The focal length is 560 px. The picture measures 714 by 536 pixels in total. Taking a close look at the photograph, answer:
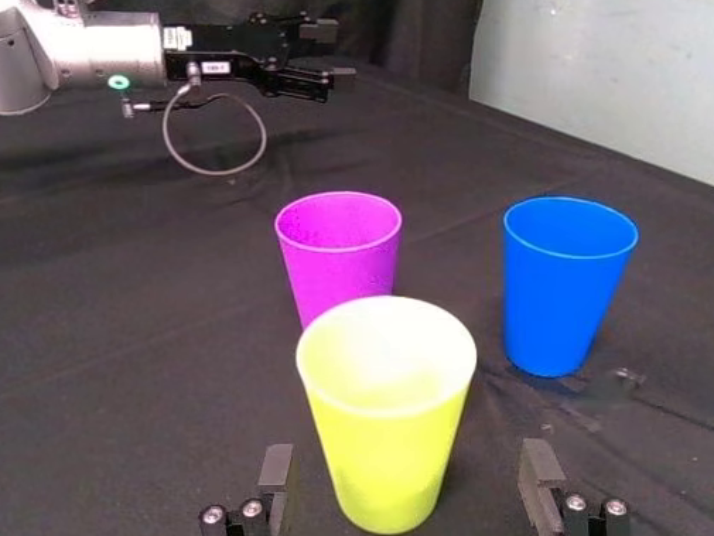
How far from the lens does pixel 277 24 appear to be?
0.47 meters

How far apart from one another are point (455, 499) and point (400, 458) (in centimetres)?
7.3

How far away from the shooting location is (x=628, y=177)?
0.51 m

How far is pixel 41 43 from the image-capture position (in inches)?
15.94

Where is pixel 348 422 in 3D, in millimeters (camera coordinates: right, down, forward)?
(-3, 48, 173)

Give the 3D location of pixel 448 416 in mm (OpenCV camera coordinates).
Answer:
(30, 48, 178)

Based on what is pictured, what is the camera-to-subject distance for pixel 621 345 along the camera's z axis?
0.32m

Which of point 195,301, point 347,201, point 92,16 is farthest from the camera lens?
point 92,16

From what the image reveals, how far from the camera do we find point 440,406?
0.556ft

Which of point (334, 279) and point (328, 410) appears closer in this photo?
point (328, 410)

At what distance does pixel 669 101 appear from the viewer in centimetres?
76.4

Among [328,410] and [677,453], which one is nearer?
[328,410]

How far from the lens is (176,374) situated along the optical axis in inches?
12.24

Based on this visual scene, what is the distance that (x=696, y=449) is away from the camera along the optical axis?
25.4 centimetres

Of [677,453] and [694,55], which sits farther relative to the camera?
[694,55]

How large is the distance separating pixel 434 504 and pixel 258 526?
10.7 cm

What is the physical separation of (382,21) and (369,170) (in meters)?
0.52

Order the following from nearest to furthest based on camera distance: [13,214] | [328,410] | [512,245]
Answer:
[328,410]
[512,245]
[13,214]

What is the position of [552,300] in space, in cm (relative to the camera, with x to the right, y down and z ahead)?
(9.4, 1.6, 26.4)

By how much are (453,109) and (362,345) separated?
53.8cm

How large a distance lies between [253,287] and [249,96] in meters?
0.45

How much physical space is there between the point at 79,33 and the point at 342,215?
25.6 centimetres

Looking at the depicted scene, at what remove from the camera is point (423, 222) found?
1.476 ft
